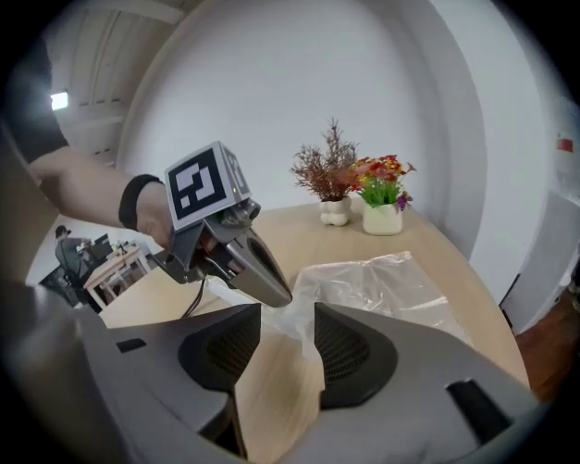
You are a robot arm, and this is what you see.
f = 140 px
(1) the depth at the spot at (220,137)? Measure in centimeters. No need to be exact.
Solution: 77cm
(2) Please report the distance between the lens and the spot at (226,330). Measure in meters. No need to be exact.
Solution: 0.06m
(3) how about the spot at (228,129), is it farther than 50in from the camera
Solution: No
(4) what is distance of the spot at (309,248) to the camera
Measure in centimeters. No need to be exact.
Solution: 36cm
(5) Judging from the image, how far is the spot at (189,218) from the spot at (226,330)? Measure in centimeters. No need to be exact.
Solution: 9cm
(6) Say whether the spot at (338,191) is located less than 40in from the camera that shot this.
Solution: Yes
